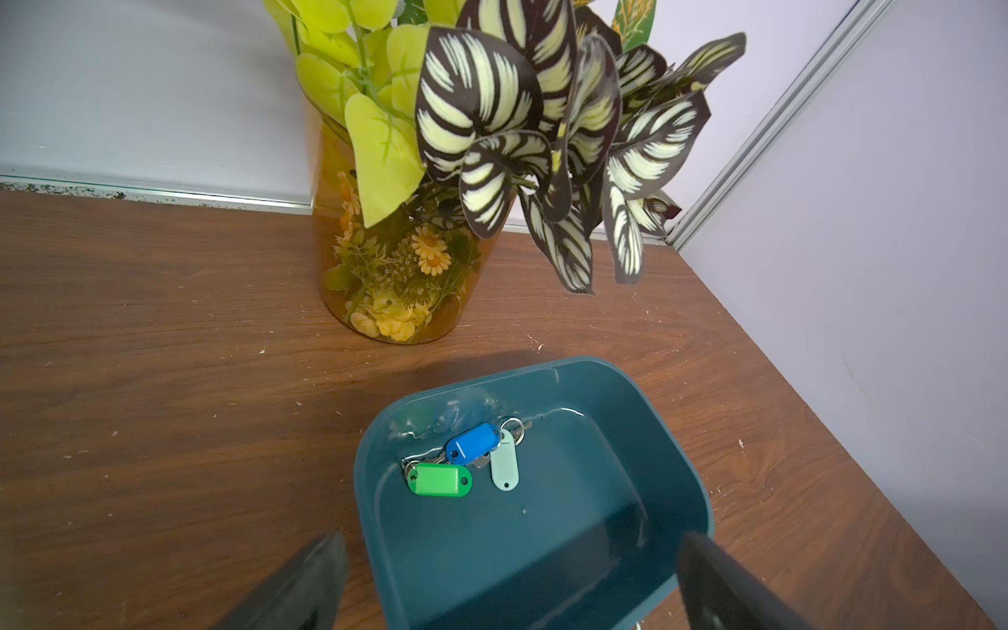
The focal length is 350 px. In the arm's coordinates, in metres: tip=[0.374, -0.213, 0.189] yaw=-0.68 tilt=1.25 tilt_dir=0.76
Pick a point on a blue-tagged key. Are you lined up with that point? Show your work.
Blue-tagged key: at (474, 444)
Where the gripper would land, going straight down: (397, 622)
Offset right in the image ~ 0.036 m
Offset up in the image ~ 0.106 m
Image right, in the arm's axes = (cos(yaw), sin(yaw)) = (cos(-0.68), sin(-0.68)) = (0.778, -0.629)
Image up, in the arm's axes = (-sin(yaw), cos(yaw)) = (0.629, 0.778)
Move = offset right * image right + offset up * image up = 0.036 * (0.778, -0.629) + 0.106 * (0.629, 0.778) = (0.095, 0.060) m
Goal = tip + move = (0.374, -0.213) + (0.095, 0.060) = (0.469, -0.153) m
Length of the move = sqrt(0.095**2 + 0.060**2) = 0.112 m
Lined up (within 0.02 m)? 0.112 >= 0.02, so no
